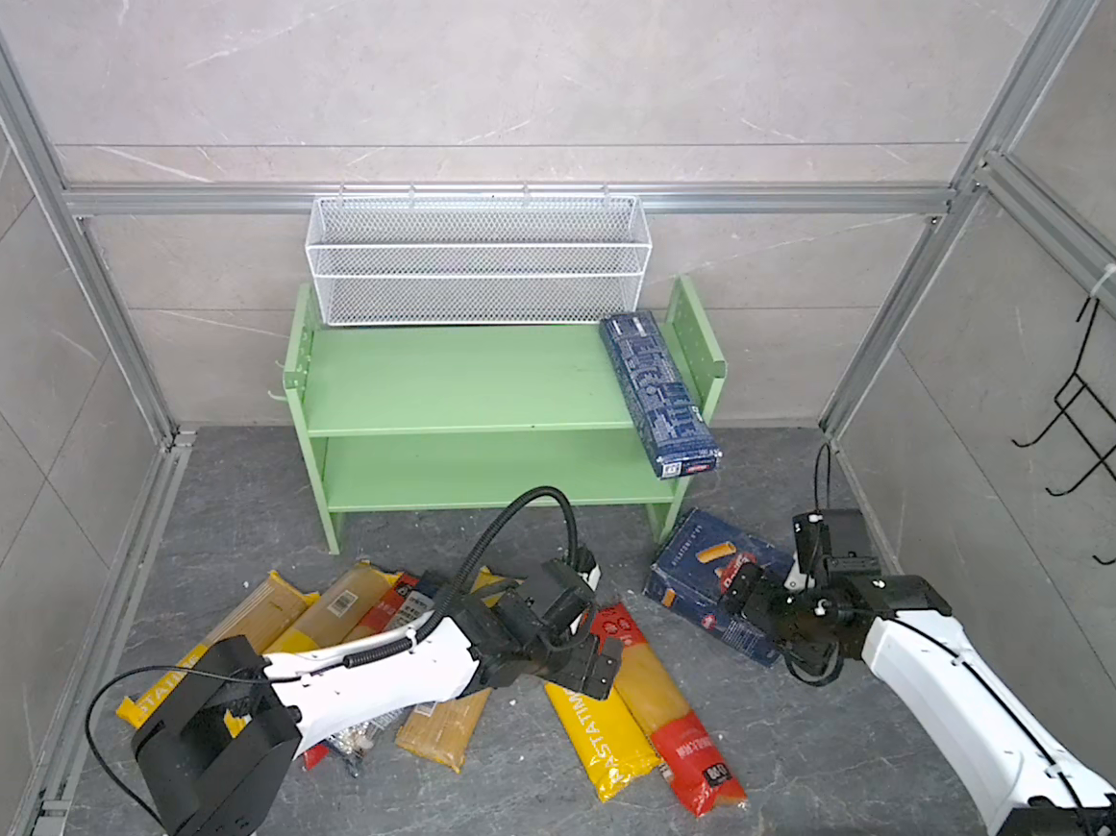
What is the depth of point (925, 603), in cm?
58.1
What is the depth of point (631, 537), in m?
1.08
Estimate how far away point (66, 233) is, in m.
0.94
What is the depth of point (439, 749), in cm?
85.3
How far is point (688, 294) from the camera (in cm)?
88.5
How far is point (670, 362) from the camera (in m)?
0.87
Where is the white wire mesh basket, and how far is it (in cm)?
(469, 268), 101.9 cm
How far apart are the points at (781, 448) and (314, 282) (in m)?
0.82
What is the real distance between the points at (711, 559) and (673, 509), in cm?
8.7
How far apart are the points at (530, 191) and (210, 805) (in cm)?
79.4
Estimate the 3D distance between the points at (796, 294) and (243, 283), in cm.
83.4
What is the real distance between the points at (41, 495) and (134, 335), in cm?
31.1
